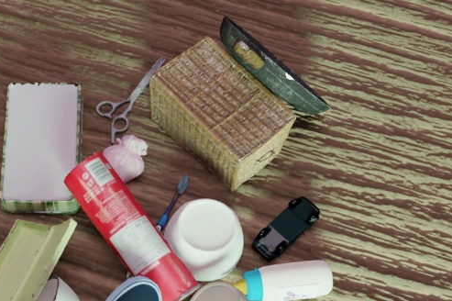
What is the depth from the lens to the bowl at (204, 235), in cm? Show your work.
Edges: (183, 204), (233, 269)
True size across the view ≈ 11.5 cm
Apparent size = √((233 − 183)² + (269 − 204)²) = 82 px
Focal length ≈ 840 px
Depth = focal length × true size ÷ apparent size = 840 × 11.5 ÷ 82 = 117.8 cm
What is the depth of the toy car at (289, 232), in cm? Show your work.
Edges: (258, 254), (313, 203)
True size across the view ≈ 10.7 cm
Apparent size = √((313 − 258)² + (254 − 203)²) = 75 px
Depth = focal length × true size ÷ apparent size = 840 × 10.7 ÷ 75 = 119.8 cm
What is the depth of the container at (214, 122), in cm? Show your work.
Edges: (166, 63), (271, 161)
True size across the view ≈ 21.0 cm
Apparent size = √((271 − 166)² + (161 − 63)²) = 144 px
Depth = focal length × true size ÷ apparent size = 840 × 21.0 ÷ 144 = 122.5 cm
